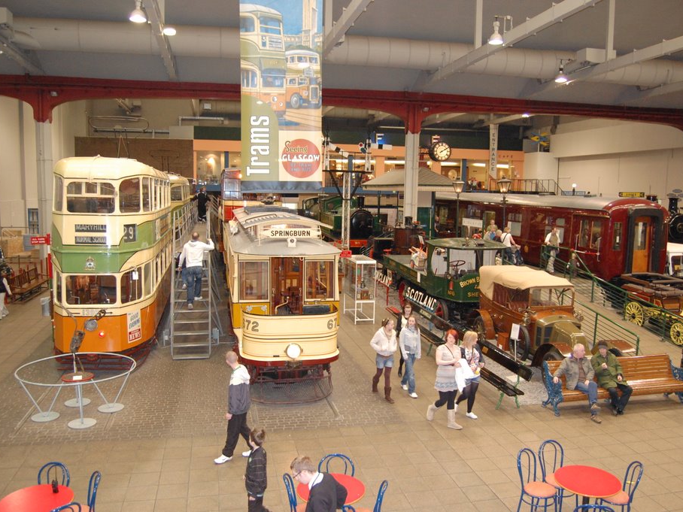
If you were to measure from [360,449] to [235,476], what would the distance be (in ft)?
6.59

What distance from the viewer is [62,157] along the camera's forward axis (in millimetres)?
29987

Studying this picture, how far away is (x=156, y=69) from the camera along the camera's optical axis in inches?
900

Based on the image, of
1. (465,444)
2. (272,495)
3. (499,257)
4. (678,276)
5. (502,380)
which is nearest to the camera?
(272,495)

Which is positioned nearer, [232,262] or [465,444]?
[465,444]

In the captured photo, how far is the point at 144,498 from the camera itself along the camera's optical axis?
24.4ft

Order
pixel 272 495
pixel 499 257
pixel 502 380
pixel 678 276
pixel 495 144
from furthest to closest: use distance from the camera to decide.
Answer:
pixel 495 144 → pixel 678 276 → pixel 499 257 → pixel 502 380 → pixel 272 495

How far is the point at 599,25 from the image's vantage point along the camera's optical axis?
67.4 feet

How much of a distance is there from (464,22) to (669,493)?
17.0 m

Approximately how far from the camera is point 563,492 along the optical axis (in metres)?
7.05

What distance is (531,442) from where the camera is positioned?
30.4 feet

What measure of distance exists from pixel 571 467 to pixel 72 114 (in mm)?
33617

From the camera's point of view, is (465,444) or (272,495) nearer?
(272,495)

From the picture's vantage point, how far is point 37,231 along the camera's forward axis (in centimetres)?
2396

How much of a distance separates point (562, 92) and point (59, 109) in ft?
80.8

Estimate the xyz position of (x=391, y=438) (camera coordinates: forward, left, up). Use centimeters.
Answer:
(939, -83, -301)

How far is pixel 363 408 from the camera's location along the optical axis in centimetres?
1064

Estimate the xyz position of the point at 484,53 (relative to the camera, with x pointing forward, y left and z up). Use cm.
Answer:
(1717, -431, 611)

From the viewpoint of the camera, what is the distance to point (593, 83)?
2580 cm

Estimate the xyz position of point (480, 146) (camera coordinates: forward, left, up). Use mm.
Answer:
(43274, -10574, 8304)

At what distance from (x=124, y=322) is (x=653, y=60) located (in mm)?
21233

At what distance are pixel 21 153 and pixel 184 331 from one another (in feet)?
57.2

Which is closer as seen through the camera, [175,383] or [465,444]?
[465,444]
